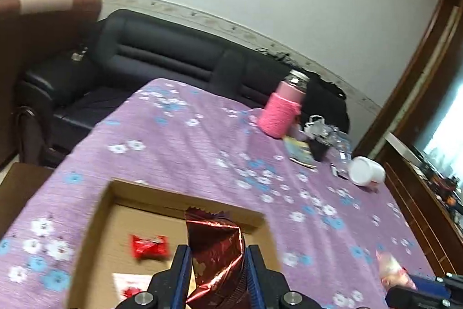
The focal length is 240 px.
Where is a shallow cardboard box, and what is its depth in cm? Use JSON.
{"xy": [91, 239], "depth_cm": 20.7}
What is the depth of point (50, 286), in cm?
16.7
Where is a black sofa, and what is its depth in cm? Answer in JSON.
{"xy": [157, 58], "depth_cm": 126.2}
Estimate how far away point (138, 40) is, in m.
1.198
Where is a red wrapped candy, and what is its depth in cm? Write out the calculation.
Position in the image: (148, 247)
Edges: (130, 247), (169, 248)
Apparent size = sqrt((169 - 130)^2 + (248 - 247)^2) = 39 px
Actual size ≈ 4.1 cm
Distance from the camera = focal length * actual size / apparent size = 240 * 4.1 / 39 = 25.2 cm
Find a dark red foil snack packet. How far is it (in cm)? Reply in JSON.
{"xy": [220, 270], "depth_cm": 11.7}
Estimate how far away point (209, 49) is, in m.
1.281
